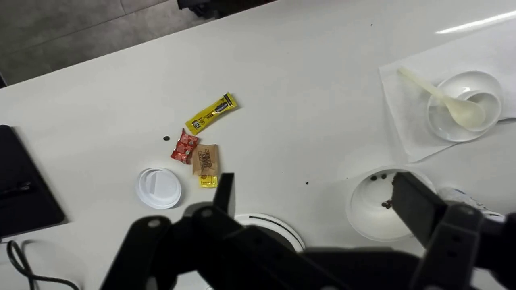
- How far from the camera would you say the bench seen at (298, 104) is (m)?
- I'd say 0.525 m.
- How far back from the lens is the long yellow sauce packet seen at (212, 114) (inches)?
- That's 21.1 in.
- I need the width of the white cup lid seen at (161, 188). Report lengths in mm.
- About 92 mm across.
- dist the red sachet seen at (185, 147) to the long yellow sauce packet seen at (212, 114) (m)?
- I'd say 0.087 m.
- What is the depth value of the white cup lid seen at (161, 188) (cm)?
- Looks like 60.6 cm.
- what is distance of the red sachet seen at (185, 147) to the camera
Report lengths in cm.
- Estimated at 56.4 cm.
